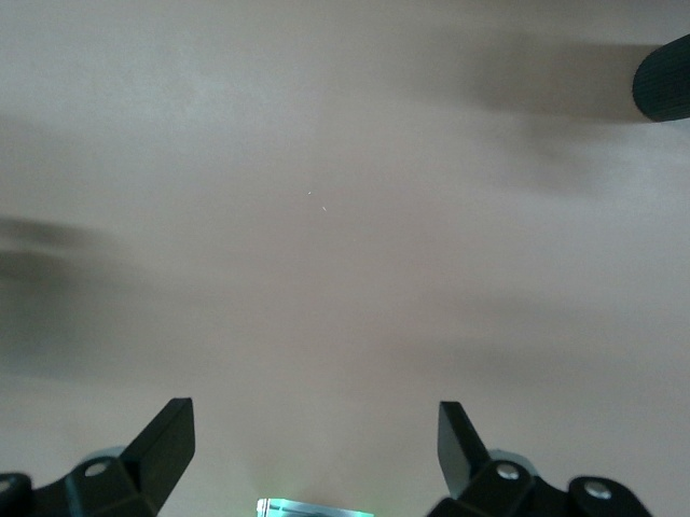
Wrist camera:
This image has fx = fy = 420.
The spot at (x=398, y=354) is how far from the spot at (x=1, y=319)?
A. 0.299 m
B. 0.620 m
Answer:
B. 0.620 m
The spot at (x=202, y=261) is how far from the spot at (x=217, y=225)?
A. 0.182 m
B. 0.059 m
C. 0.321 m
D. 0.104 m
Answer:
B. 0.059 m
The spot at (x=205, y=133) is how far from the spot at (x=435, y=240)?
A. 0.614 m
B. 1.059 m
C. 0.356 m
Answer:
C. 0.356 m
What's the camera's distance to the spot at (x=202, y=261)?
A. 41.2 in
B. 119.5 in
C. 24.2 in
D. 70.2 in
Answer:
C. 24.2 in
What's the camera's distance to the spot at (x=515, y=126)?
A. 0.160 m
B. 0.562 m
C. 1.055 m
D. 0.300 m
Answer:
B. 0.562 m
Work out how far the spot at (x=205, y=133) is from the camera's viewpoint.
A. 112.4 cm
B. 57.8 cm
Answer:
B. 57.8 cm
